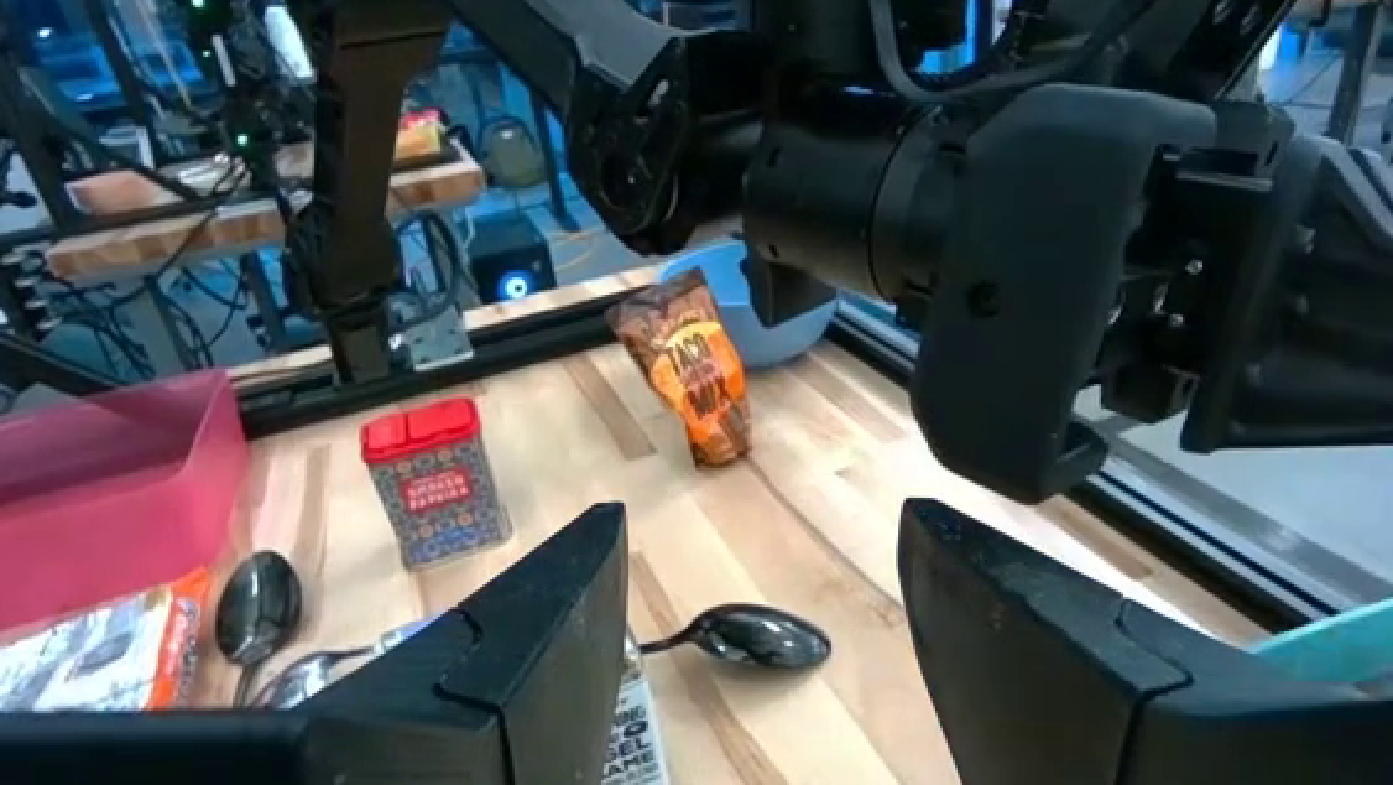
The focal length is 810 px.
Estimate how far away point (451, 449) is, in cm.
45.0
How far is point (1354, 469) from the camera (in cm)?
181.1
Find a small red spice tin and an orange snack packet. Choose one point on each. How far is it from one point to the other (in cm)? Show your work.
Small red spice tin: pixel (429, 484), depth ~ 45.4 cm
Orange snack packet: pixel (691, 362), depth ~ 51.3 cm
Gap in the image plane ~ 16.4 cm
Depth gap = 51.3 - 45.4 = 5.9 cm
Total distance = sqrt(gap in the image plane**2 + depth gap**2) = sqrt(16.4**2 + 5.9**2) = 17.4 cm
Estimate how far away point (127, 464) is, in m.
0.60
